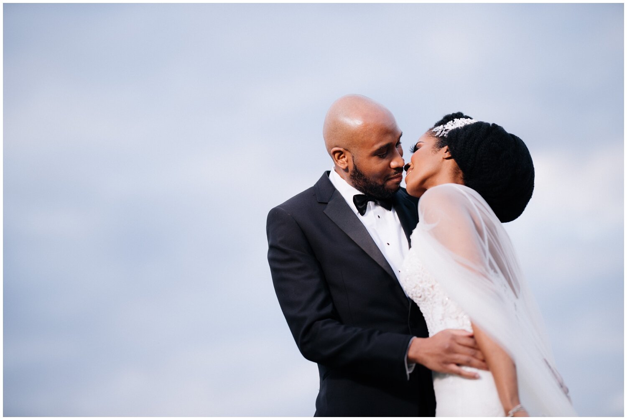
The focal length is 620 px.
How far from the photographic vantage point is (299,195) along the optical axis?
14.1 ft

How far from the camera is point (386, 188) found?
14.3ft

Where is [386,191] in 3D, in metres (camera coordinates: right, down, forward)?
(0.51, -0.13, 4.36)

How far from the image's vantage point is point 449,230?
3.40 metres

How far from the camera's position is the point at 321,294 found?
12.4 feet

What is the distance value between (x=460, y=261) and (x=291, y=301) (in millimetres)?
1079

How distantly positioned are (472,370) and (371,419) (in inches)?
27.2

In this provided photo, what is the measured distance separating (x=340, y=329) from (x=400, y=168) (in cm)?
135

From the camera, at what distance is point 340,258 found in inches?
154

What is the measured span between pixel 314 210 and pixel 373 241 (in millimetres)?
472

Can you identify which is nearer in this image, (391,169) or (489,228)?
(489,228)

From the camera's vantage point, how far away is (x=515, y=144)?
3877mm

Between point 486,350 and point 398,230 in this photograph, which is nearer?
point 486,350

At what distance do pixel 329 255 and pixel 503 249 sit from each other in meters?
1.06

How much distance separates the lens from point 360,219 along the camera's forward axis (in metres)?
4.29

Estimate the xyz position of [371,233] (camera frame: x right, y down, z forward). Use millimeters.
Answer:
(390, 161, 4184)

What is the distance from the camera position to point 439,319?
3.51 m

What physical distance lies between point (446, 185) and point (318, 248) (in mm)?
898

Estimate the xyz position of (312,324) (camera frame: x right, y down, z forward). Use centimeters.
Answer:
(0, 68, 368)

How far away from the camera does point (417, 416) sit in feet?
12.0

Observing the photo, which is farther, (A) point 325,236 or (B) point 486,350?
(A) point 325,236
